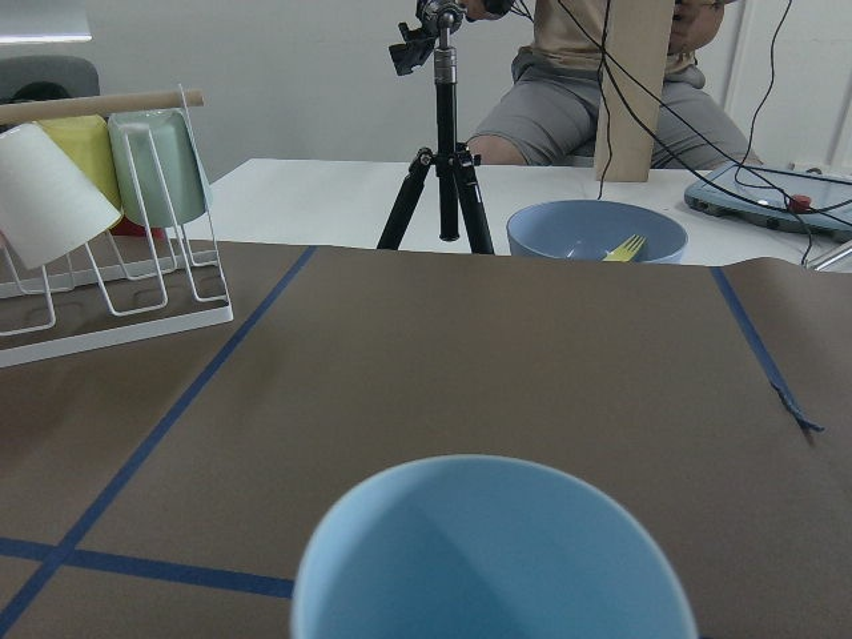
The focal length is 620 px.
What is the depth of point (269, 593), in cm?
29.3
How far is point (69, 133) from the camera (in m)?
0.459
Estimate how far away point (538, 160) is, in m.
1.339
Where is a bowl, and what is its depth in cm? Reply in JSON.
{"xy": [569, 229], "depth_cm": 76.9}
